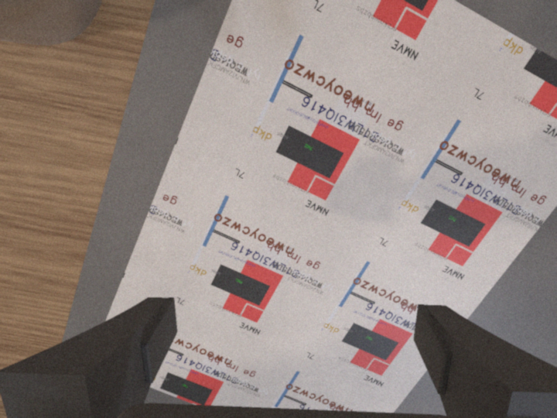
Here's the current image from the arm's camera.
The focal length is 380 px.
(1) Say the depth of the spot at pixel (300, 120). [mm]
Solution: About 206 mm.
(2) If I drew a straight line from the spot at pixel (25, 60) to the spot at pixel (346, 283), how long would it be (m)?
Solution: Straight line: 0.219 m.
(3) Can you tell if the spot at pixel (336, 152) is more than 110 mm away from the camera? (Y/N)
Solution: Y.
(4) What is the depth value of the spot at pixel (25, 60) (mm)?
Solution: Maybe 200 mm.
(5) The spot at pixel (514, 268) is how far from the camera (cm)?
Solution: Roughly 23.2 cm from the viewpoint.
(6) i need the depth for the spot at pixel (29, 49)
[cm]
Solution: It's 19.8 cm away.
